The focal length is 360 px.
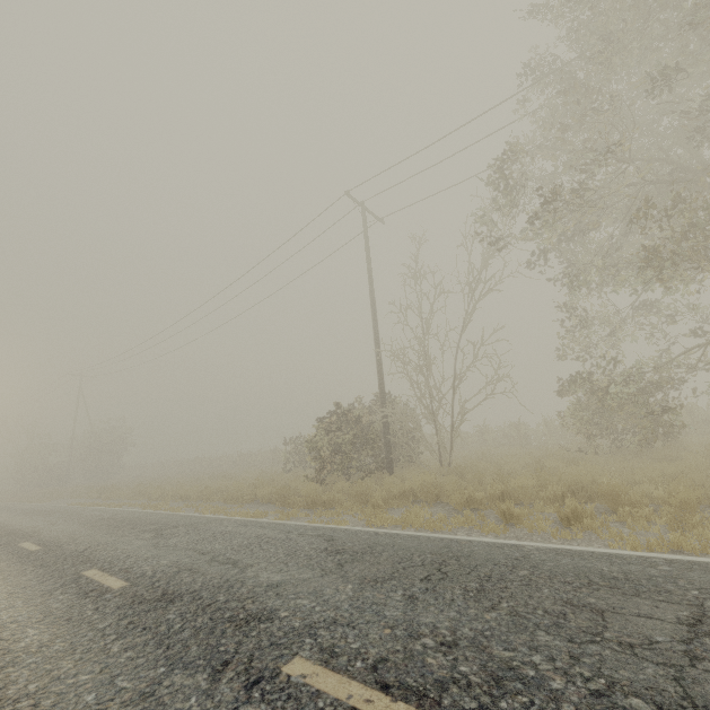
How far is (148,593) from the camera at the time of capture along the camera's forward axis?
4.50 meters

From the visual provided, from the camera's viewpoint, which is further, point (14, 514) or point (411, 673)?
point (14, 514)

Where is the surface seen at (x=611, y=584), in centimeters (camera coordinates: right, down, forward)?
(245, 219, 346)

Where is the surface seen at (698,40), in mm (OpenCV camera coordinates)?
(8715, -7986, 9156)

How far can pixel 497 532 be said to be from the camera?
6.08 meters

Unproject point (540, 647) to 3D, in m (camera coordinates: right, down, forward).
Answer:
(1.32, 2.08, 2.58)

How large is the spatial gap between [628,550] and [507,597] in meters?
2.36

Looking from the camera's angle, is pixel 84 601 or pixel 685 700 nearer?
pixel 685 700

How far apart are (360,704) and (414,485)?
8.17m

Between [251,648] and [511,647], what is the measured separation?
6.71 feet

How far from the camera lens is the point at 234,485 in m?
13.7

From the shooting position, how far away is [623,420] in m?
12.3

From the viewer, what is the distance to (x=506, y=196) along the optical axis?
947cm

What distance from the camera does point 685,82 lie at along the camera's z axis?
390 inches

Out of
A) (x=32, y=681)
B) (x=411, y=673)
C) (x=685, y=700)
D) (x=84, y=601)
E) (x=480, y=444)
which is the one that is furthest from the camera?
(x=480, y=444)

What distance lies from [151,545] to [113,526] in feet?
12.8

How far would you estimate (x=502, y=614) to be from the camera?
3.07 meters

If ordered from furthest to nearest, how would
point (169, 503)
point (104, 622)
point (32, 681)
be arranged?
point (169, 503) > point (104, 622) > point (32, 681)

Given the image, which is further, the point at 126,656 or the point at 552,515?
the point at 552,515

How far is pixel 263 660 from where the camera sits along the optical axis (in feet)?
9.17

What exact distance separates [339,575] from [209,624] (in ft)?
4.98
